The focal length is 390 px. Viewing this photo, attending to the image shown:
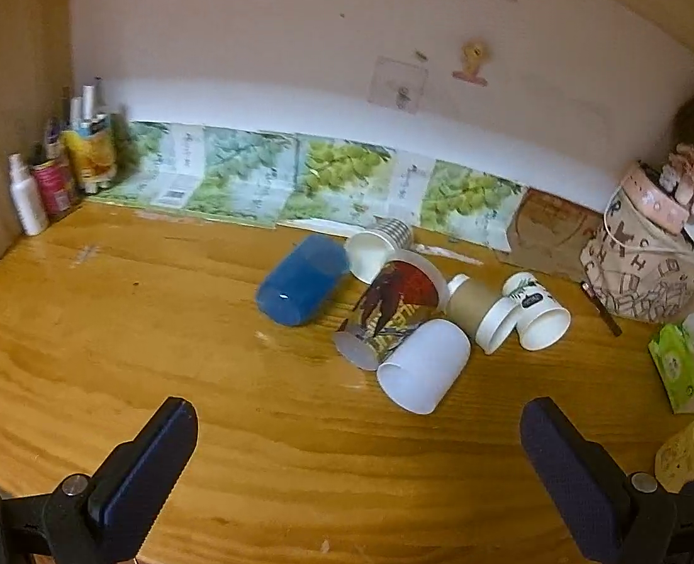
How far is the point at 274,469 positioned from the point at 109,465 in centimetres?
27.0

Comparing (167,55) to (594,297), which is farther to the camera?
(594,297)

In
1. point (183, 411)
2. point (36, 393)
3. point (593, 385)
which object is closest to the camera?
point (183, 411)

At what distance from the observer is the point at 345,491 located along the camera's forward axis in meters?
0.307

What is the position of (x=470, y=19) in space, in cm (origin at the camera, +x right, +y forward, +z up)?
(16.0, 40.4, 34.5)

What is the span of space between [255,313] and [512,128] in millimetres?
440

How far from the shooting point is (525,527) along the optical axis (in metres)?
0.291

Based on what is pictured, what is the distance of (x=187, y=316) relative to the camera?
414 millimetres

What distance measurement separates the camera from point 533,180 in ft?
1.813

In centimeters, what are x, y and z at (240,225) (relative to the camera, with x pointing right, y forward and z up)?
(-15.4, 54.0, 8.1)

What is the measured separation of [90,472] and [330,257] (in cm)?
34.1

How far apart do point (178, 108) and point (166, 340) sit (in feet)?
1.231

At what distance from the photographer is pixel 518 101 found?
1.543 ft

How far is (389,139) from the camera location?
54.4 centimetres

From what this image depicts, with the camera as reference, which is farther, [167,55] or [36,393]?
[167,55]

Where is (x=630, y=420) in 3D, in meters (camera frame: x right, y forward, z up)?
(0.377, 0.388, -0.183)

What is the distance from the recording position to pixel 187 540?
249 millimetres

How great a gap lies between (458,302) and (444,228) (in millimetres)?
212

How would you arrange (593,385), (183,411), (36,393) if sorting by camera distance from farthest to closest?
(593,385)
(36,393)
(183,411)

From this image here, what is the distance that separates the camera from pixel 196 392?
351 mm

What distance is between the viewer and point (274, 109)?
528 mm

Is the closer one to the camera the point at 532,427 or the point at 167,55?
the point at 532,427

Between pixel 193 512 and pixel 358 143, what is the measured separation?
1.693ft
